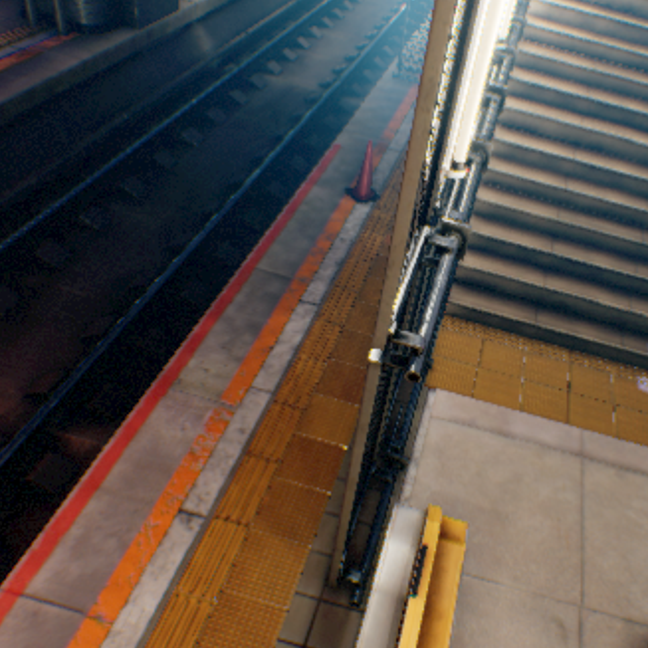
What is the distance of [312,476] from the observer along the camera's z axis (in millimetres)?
5559

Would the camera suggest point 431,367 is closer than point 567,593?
No

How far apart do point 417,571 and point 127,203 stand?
8558 millimetres

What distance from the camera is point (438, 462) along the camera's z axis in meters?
5.70

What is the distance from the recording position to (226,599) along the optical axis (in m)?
4.77

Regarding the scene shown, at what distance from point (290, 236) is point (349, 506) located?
4719 mm

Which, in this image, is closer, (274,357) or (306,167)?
(274,357)

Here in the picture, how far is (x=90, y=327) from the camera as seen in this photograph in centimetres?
841

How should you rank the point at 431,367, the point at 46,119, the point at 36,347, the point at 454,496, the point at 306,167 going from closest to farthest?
the point at 454,496
the point at 431,367
the point at 36,347
the point at 46,119
the point at 306,167

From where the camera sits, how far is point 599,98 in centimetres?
745

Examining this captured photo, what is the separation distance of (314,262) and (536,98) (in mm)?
3518

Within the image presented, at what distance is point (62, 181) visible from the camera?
438 inches

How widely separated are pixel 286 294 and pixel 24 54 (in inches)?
282

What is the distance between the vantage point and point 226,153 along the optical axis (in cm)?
1203

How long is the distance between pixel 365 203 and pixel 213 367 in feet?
11.9

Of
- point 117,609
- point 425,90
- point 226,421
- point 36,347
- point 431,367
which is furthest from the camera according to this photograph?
point 36,347

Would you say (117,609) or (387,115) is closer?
(117,609)

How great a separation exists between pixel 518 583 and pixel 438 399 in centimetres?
194

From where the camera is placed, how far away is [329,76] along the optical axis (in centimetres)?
1534

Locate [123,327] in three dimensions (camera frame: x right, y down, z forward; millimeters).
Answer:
(-2263, 34, 8002)

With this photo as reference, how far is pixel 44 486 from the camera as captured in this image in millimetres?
6709

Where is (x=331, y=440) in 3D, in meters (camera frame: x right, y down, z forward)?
(0.12, 1.05, 5.84)

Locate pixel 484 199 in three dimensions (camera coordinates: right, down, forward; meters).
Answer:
(1.94, -1.49, 7.30)
